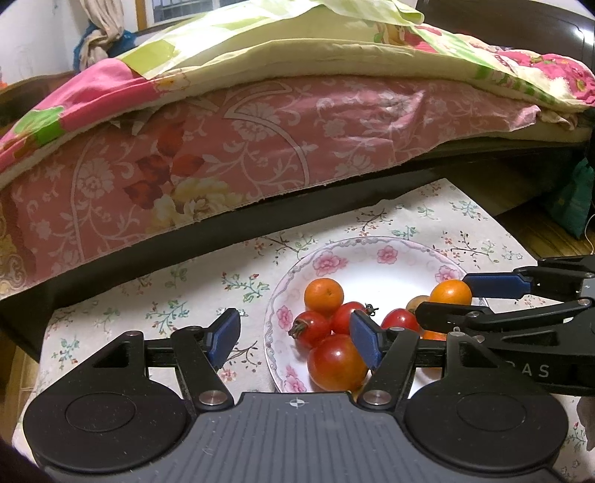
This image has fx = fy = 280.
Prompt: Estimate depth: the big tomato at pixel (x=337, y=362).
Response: Approximately 16 centimeters.

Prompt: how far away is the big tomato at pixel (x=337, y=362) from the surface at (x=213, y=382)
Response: Approximately 11 centimeters.

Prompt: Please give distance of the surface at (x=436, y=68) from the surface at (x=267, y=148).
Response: Approximately 25 centimeters.

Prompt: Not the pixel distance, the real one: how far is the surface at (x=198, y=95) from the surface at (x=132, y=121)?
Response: Approximately 7 centimeters.

